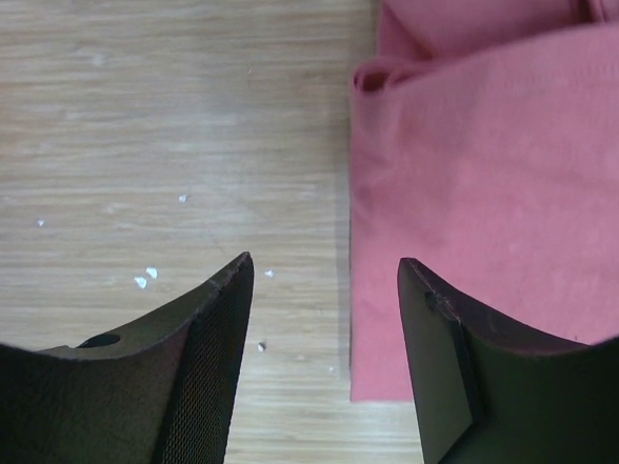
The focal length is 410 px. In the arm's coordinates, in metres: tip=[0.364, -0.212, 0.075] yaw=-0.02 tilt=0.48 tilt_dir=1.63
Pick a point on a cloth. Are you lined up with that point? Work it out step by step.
Cloth: pixel (513, 105)
Going straight down, the gripper lands at: (335, 202)
Error right in the picture: about 0.071 m
Error up in the picture: about 0.050 m
Picture right, in the arm's axes = (cos(yaw), sin(yaw)) = (cos(-0.02), sin(-0.02)) = (1.000, -0.020)
Picture up, in the arm's axes = (-sin(yaw), cos(yaw)) = (0.020, 1.000)
Move = error right * picture right + error up * picture up = 0.071 * (1.000, -0.020) + 0.050 * (0.020, 1.000) = (0.072, 0.049) m
Goal = tip + move = (0.364, -0.212) + (0.072, 0.049) = (0.436, -0.163) m
Distance to move = sqrt(0.072^2 + 0.049^2) = 0.087 m
Lined up (within 0.02 m)? 0.087 >= 0.02, so no
